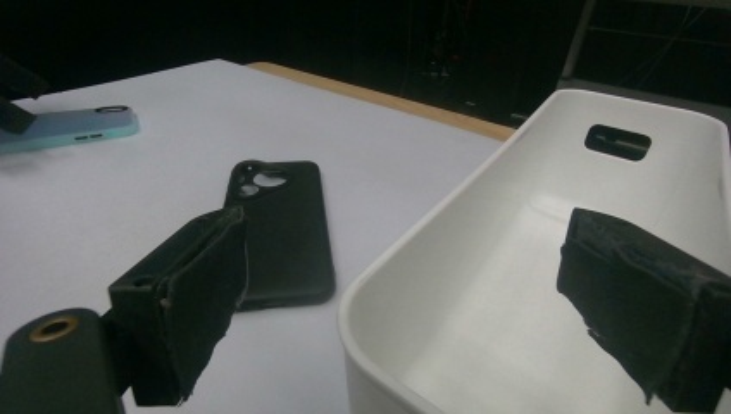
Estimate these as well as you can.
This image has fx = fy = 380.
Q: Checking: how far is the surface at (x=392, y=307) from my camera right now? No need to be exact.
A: 138 millimetres
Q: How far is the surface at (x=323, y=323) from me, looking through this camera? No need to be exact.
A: 211 millimetres
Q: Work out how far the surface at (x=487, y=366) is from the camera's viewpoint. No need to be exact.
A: 191 millimetres
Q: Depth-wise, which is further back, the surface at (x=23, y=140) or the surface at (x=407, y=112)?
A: the surface at (x=407, y=112)
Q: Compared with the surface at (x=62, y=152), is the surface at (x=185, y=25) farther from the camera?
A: yes
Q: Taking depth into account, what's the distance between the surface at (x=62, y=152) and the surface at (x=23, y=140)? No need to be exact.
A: 35 millimetres
